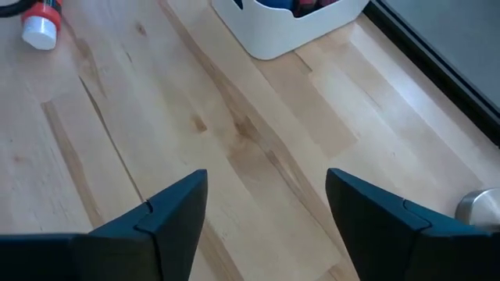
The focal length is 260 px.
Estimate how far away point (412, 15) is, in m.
0.36
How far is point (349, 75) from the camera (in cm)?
30.8
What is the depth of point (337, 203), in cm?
10.0
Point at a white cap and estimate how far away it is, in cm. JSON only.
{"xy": [41, 30], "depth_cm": 26.7}
